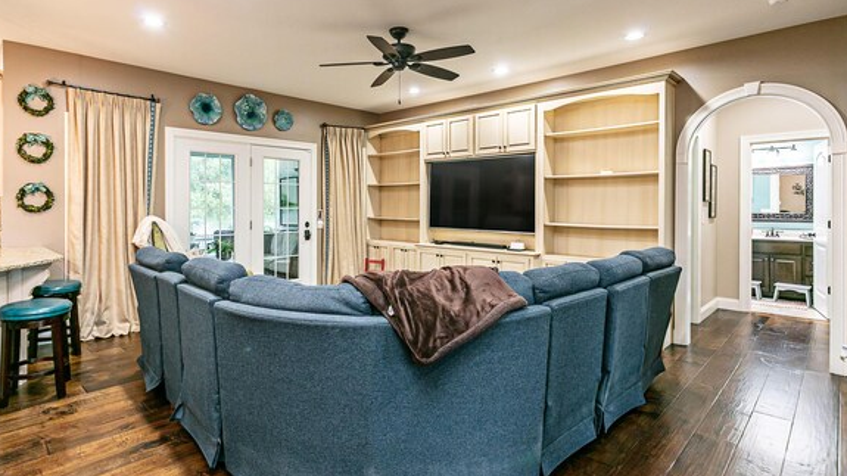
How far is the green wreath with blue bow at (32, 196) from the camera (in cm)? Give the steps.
Edge pixels: (15, 198), (54, 198)
True size ≈ 37.0 cm
Apparent size = 54 - 15 = 39 px
Focal length ≈ 430 px
Distance from the camera = focal length × true size / apparent size = 430 × 37.0 / 39 = 407.9 cm
